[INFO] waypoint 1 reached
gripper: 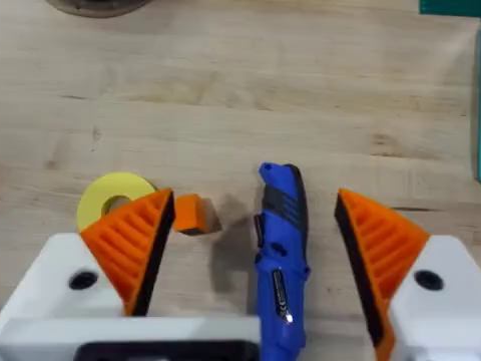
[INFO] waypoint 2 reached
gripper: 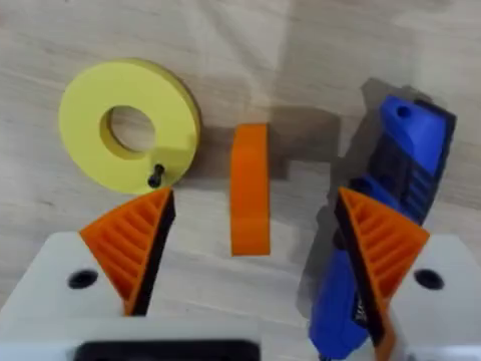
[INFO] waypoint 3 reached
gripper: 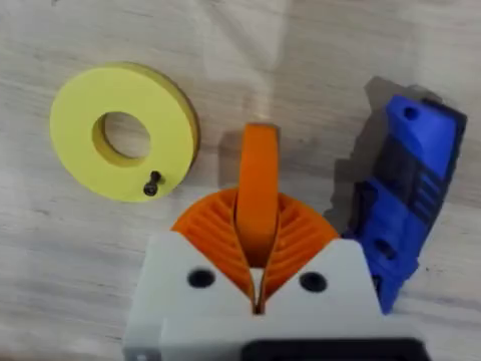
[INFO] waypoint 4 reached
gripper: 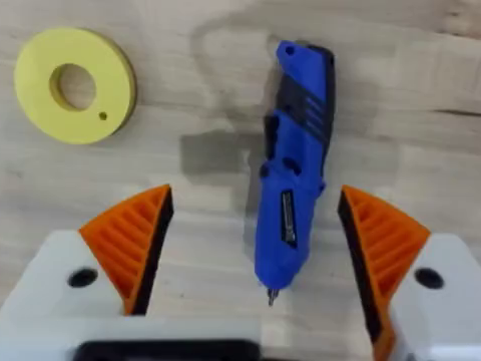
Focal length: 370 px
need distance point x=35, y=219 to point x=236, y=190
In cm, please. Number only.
18.7
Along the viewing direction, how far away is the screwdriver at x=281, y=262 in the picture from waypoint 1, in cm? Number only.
35.5
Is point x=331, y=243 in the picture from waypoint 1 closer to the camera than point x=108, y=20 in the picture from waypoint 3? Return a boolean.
false
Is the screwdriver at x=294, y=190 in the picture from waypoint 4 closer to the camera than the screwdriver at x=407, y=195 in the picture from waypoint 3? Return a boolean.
false
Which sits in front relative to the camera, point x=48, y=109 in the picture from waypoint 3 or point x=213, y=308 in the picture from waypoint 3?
point x=213, y=308 in the picture from waypoint 3
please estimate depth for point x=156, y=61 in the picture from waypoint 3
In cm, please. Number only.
21.8
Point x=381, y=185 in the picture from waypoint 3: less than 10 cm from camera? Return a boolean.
false
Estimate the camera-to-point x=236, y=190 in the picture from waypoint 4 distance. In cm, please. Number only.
33.2
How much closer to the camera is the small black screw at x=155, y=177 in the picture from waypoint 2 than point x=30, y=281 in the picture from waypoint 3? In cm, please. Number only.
7.4
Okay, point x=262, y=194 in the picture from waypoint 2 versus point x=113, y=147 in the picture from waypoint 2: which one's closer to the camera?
point x=262, y=194 in the picture from waypoint 2
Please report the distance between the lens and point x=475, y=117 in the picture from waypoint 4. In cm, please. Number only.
31.2
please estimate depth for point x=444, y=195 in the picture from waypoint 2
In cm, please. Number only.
26.1
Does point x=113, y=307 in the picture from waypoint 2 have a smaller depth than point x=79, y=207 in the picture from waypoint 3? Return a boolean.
true
